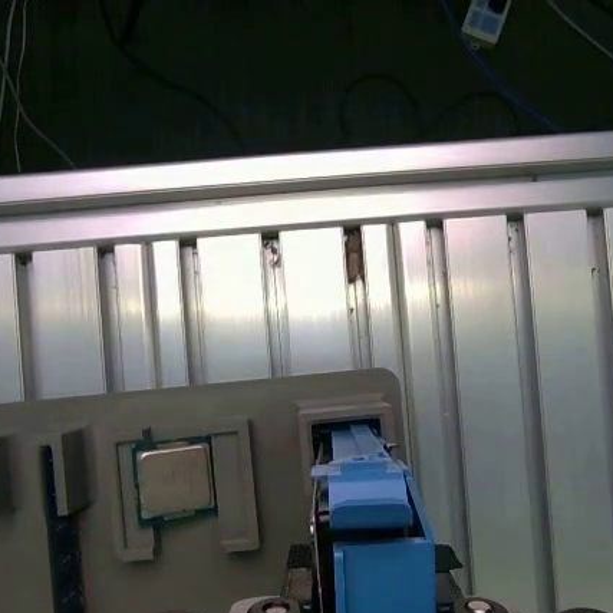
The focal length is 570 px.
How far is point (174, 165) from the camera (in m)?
0.276
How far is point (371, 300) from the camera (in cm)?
27.7
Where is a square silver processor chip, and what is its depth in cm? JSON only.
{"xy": [172, 473], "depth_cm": 25.5}
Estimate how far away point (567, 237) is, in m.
0.280
